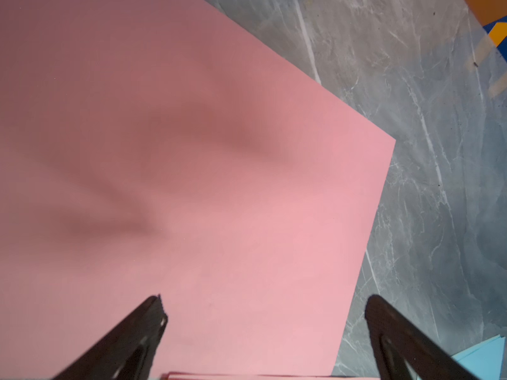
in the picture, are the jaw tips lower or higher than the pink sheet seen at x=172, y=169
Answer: The jaw tips are lower in the picture.
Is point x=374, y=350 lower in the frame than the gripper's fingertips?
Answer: Yes.
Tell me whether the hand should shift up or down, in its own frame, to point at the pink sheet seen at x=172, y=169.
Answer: The gripper should go up.
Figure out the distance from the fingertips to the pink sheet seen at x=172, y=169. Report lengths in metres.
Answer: It measures 0.087 metres.
